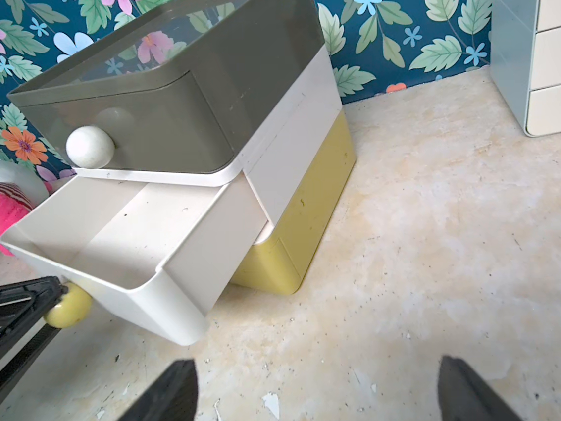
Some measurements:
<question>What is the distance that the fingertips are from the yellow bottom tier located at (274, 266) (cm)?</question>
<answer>19.2 centimetres</answer>
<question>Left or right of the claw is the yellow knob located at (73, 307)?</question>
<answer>Left</answer>
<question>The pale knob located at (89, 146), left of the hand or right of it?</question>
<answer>Left</answer>
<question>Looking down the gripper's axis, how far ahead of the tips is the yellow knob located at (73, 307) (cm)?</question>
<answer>10.5 centimetres</answer>
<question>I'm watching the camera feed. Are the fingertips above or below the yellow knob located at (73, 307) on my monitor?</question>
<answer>Below</answer>
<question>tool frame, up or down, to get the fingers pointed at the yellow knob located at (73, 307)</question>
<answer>Down</answer>
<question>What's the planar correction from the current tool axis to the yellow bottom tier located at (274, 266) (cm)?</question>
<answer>Left by 3.0 centimetres; down by 9.5 centimetres</answer>
